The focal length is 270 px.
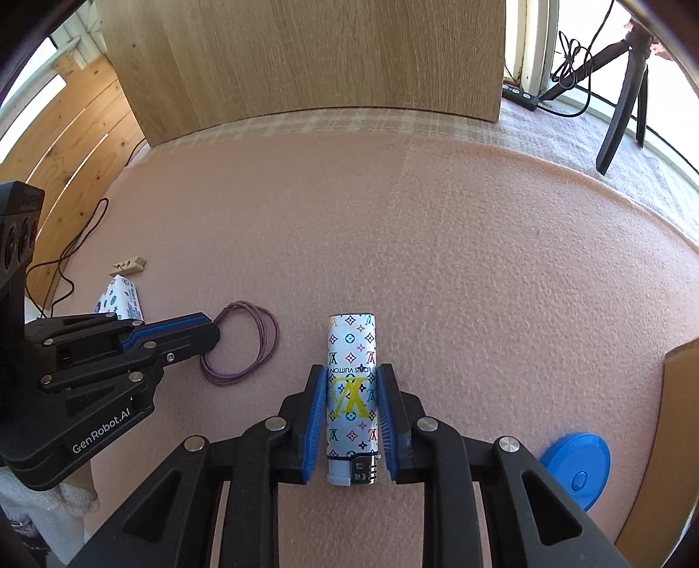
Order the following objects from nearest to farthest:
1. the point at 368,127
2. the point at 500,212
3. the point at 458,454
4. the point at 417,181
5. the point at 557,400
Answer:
the point at 458,454
the point at 557,400
the point at 500,212
the point at 417,181
the point at 368,127

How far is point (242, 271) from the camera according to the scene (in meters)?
0.168

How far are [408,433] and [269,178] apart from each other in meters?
0.209

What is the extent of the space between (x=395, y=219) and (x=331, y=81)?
0.604ft

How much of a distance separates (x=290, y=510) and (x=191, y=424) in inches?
3.17

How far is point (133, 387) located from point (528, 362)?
0.179 metres

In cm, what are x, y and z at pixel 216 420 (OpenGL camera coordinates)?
(-7.9, -6.9, -13.4)

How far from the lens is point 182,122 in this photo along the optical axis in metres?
0.281

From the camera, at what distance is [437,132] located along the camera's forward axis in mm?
191

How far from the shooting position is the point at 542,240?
5.30 inches

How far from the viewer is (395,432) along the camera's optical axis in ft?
0.243

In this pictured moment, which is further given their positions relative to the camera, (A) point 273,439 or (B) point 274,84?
(B) point 274,84

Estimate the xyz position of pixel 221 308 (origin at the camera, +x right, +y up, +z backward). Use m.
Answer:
(-0.084, -0.003, -0.161)

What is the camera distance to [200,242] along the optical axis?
19.0 centimetres

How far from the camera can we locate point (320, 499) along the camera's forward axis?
0.109 metres

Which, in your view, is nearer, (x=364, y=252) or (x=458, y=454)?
(x=458, y=454)

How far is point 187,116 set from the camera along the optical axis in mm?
270

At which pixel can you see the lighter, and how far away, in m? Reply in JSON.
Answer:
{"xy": [351, 350], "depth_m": 0.118}
